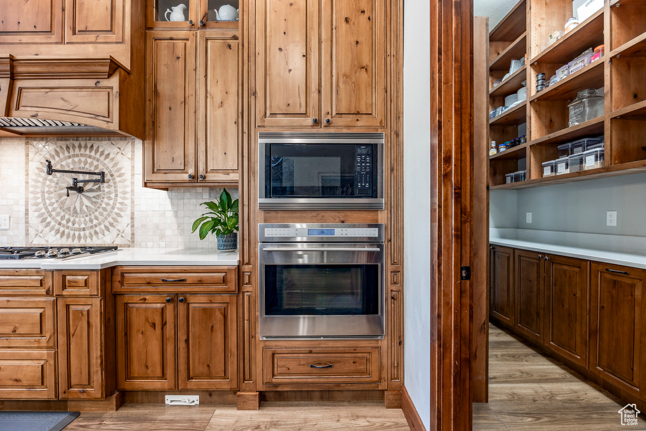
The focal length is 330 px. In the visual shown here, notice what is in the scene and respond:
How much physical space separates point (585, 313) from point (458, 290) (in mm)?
1486

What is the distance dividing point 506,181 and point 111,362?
12.1ft

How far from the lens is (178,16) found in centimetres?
222

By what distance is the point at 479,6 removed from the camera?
310cm

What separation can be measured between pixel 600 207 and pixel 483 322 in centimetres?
156

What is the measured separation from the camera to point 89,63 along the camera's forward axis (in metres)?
1.94

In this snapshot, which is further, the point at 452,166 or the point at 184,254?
the point at 184,254

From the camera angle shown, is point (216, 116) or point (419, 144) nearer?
point (419, 144)

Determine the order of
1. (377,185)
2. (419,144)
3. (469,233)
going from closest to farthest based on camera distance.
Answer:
(469,233)
(419,144)
(377,185)

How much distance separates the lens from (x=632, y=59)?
2021 millimetres

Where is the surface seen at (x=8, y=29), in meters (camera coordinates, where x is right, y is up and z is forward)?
(-1.98, 1.17, 2.08)

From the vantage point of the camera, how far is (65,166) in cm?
247

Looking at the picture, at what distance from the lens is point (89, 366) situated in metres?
1.86

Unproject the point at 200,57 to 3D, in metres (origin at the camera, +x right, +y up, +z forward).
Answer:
(-0.80, 1.03, 2.16)

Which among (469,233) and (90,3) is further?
(90,3)

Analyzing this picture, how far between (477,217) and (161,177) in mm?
2022

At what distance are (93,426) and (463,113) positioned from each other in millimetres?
2463

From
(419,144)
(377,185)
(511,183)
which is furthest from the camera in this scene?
(511,183)

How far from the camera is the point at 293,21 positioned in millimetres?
1962

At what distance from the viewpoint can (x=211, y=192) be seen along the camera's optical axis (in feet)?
8.25

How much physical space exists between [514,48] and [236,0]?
100 inches

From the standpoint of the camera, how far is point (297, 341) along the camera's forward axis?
1970 millimetres

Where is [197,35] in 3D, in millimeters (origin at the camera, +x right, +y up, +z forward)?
(-822, 1180, 2168)
